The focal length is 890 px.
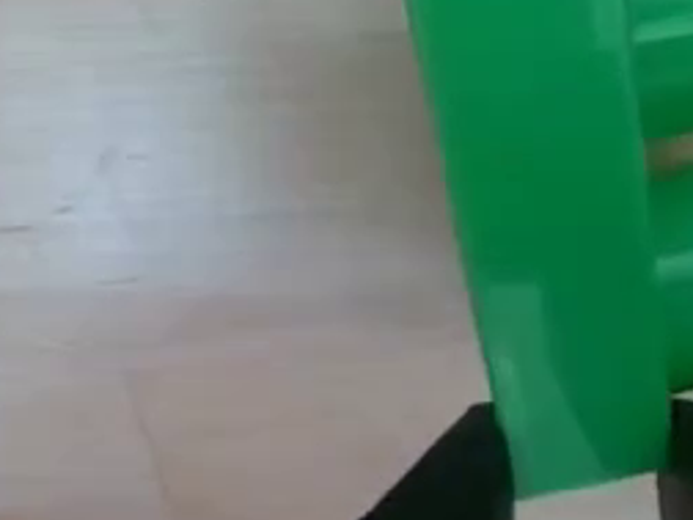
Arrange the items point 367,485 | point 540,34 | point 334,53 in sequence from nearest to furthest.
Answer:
point 540,34 → point 334,53 → point 367,485

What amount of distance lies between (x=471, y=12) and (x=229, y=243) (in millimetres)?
64

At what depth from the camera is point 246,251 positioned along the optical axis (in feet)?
0.43

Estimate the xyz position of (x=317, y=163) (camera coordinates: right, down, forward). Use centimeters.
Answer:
(-0.3, -1.3, 12.5)

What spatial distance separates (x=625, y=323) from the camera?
86mm

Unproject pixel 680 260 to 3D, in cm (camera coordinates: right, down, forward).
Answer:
(3.4, 0.0, 8.8)

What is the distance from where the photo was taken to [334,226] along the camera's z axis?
12.8 centimetres

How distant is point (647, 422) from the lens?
8.9 centimetres

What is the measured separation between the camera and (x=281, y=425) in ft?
0.47

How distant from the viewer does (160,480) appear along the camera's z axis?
0.15m

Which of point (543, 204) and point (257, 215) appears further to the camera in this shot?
point (257, 215)

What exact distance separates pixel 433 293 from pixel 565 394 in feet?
0.14

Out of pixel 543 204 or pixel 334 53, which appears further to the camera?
pixel 334 53

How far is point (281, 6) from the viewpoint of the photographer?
11.7 centimetres

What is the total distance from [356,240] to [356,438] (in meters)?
0.03

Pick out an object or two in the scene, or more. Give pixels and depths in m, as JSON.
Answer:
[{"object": "green two-stud brick", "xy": [606, 171], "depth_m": 0.081}, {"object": "wooden table", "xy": [23, 199], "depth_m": 0.134}]

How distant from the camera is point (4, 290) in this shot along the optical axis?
142 mm

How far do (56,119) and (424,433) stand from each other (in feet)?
0.23
